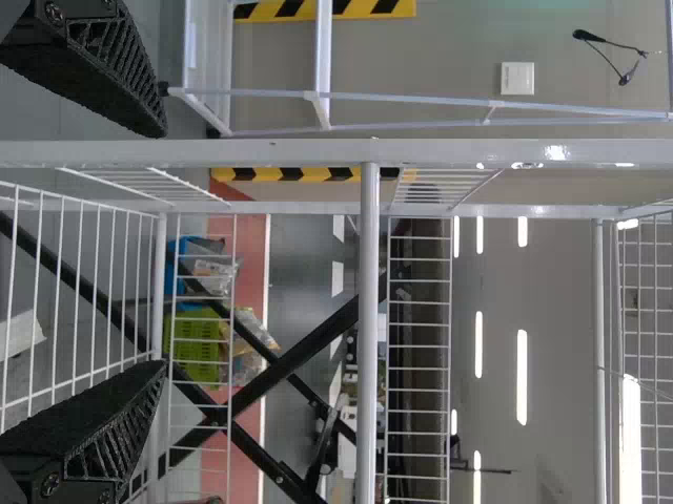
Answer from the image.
### From where this photo was taken, how far away is the surface at (368,78)?
5.2 feet

### Can you tell how far the surface at (618,75) is from the camera?
4.8 feet

### Find the distance between the surface at (394,24) and the camera.
5.2 feet

### Could you check if the surface at (492,58) is closer to the camera than 3 feet?
Nope

